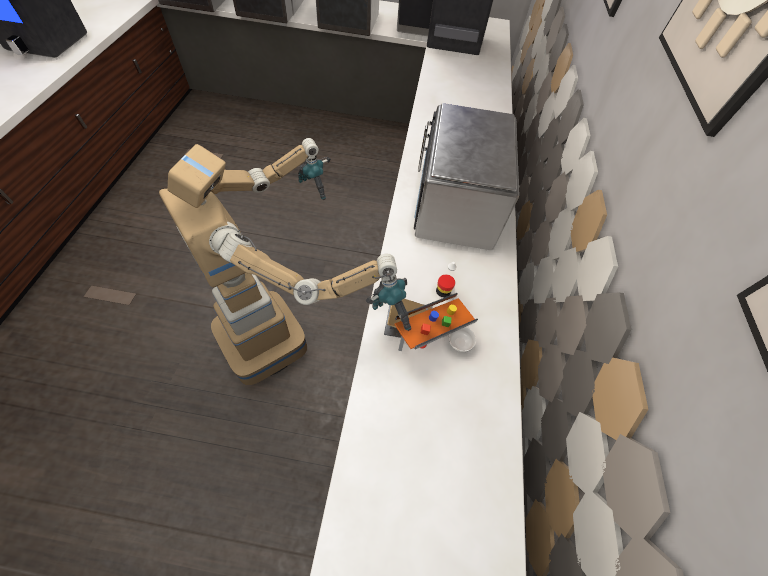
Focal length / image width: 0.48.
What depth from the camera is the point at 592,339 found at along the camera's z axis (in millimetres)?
1631

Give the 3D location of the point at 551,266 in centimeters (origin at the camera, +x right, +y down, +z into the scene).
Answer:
(97.2, -12.5, 221.9)

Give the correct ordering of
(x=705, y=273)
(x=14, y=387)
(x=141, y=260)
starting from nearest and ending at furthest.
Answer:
1. (x=705, y=273)
2. (x=14, y=387)
3. (x=141, y=260)

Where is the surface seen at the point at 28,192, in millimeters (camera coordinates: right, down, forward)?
(-2479, -666, 2666)

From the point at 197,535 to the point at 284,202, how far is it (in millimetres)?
2539

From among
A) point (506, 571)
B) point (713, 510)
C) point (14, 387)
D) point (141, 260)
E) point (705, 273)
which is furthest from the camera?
point (141, 260)

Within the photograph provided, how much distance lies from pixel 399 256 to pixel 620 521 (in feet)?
4.59

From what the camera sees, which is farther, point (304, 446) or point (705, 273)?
point (304, 446)

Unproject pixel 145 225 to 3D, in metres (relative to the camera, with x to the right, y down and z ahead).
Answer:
(-2.011, -0.527, 3.224)

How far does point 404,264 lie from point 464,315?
1.513 ft

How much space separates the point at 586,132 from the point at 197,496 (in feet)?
9.73

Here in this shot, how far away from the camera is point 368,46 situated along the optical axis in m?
3.56

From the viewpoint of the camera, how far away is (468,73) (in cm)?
308.7

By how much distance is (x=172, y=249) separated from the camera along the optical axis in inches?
122.34

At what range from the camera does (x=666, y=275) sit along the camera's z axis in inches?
50.38

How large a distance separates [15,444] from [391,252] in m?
2.50

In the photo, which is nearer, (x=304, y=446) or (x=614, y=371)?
(x=614, y=371)

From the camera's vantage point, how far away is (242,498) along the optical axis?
7.197ft

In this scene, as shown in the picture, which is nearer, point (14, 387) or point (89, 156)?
point (14, 387)

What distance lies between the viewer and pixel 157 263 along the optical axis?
9.924 ft

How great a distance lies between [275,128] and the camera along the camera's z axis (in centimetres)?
403.8

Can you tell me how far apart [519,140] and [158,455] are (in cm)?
369.0

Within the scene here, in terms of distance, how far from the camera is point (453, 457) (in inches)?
59.24
